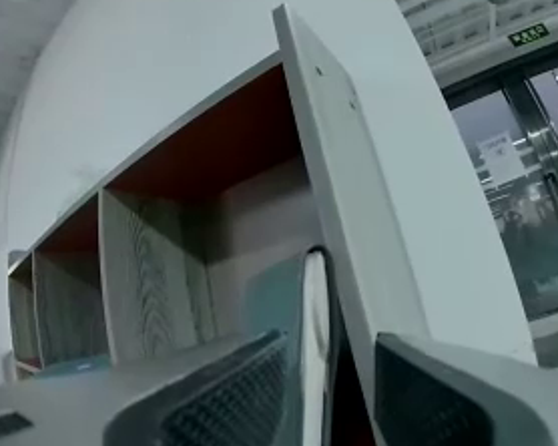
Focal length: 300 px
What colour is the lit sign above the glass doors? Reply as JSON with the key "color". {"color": "green"}
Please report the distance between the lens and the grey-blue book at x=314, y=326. The z-distance from the camera to the grey-blue book at x=314, y=326 is 14.2 centimetres.
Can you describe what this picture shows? A tilted view shows a gripper with dark textured pads around a thin, book-like item in front of an open shelf with several compartments, with a white wall behind and glass doors off to the right.
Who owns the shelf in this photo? I can't tell who owns the shelf from a photo.
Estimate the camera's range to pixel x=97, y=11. Pixel x=97, y=11 lies at roughly 93.2 centimetres from the camera.
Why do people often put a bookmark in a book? It lets them find the page where they stopped reading.
